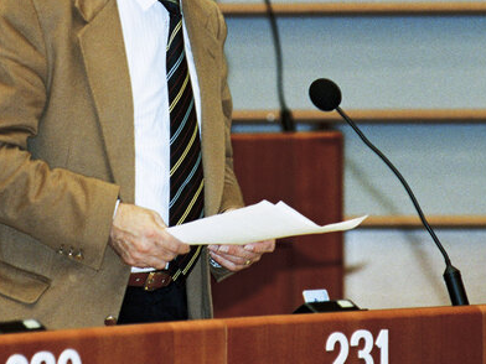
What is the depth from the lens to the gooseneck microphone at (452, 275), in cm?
663.4
